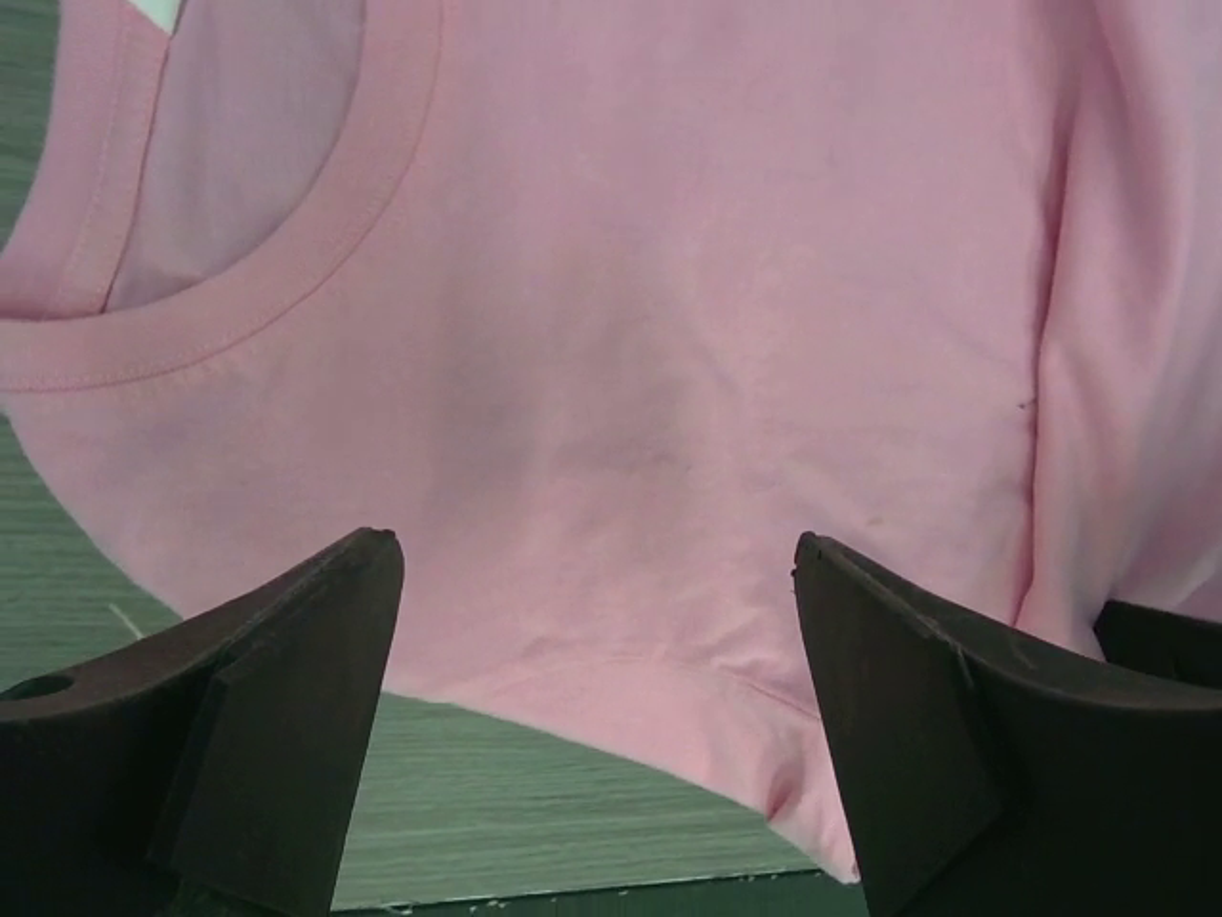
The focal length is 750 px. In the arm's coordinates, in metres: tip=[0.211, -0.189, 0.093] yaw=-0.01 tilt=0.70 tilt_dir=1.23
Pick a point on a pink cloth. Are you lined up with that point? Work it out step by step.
Pink cloth: at (600, 300)
Where the gripper would land if lowered vertically: (530, 469)
Error right in the image ≈ 0.022 m
Error up in the image ≈ 0.049 m
Image right, in the arm's axes = (cos(yaw), sin(yaw)) = (cos(-0.01), sin(-0.01)) = (1.000, -0.010)
Image up, in the arm's axes = (-sin(yaw), cos(yaw)) = (0.010, 1.000)
Move = error right × image right + error up × image up = 0.022 × (1.000, -0.010) + 0.049 × (0.010, 1.000) = (0.022, 0.049) m
Goal = tip + move = (0.211, -0.189) + (0.022, 0.049) = (0.233, -0.140) m
Length of the move = √(0.022² + 0.049²) = 0.054 m
Lined up (within 0.02 m)? 0.054 ≥ 0.02, so no
